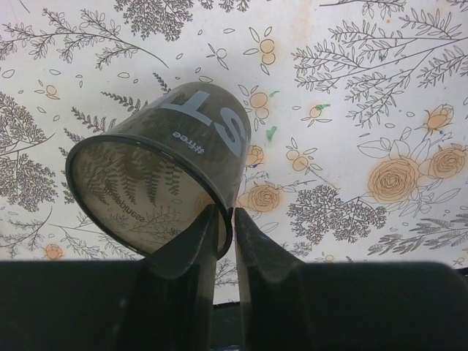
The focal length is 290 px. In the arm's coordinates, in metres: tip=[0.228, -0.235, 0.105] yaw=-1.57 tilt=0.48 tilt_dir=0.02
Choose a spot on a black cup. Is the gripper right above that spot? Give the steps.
Black cup: pixel (143, 177)
Going straight down, the gripper lands at: (225, 212)
Gap right in the image ≈ -0.045 m
Gap up in the image ≈ 0.014 m
Image right, in the arm's axes = (cos(yaw), sin(yaw)) = (cos(-1.57), sin(-1.57)) = (0.001, -1.000)
Image up, in the arm's axes = (-sin(yaw), cos(yaw)) = (1.000, 0.001)
Move = gap right × image right + gap up × image up = -0.045 × (0.001, -1.000) + 0.014 × (1.000, 0.001) = (0.014, 0.045) m
New position = tip + move = (0.228, -0.235) + (0.014, 0.045) = (0.242, -0.190) m
Distance to move = √(0.014² + 0.045²) = 0.047 m
Lined up (within 0.02 m)? 0.047 ≥ 0.02, so no
